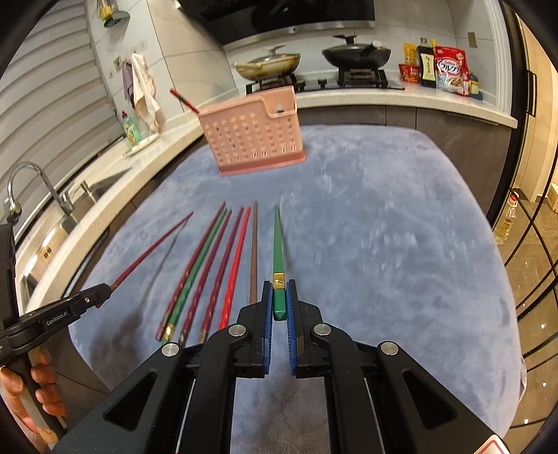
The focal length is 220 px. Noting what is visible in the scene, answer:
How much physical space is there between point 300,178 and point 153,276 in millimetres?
289

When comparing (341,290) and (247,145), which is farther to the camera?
(247,145)

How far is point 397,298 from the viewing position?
18.7 cm

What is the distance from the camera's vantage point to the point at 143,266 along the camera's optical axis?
0.30 m

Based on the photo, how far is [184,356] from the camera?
61 millimetres

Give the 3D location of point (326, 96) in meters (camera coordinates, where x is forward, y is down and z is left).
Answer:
(0.627, -0.480, -0.162)

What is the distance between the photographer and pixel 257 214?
12.72 inches

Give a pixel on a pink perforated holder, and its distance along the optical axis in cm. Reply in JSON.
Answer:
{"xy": [251, 135], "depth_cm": 37.3}

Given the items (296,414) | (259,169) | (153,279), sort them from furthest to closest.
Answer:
(259,169) > (153,279) > (296,414)

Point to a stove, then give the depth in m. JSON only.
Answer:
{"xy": [323, 85], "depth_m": 0.715}

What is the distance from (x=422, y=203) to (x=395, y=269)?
12.9 cm

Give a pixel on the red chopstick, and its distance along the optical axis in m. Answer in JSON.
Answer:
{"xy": [140, 260], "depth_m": 0.307}

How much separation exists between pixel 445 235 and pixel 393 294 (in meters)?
0.12

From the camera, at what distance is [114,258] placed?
0.33 meters

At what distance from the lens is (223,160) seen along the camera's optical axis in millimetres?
419

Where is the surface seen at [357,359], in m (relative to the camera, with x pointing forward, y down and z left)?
(0.057, 0.039, -0.024)

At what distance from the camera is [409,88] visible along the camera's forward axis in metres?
0.62

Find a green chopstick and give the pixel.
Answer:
(277, 244)

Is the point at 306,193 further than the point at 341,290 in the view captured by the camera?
Yes

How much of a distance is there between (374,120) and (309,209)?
59.3 centimetres

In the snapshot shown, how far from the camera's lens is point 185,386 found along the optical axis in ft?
0.18
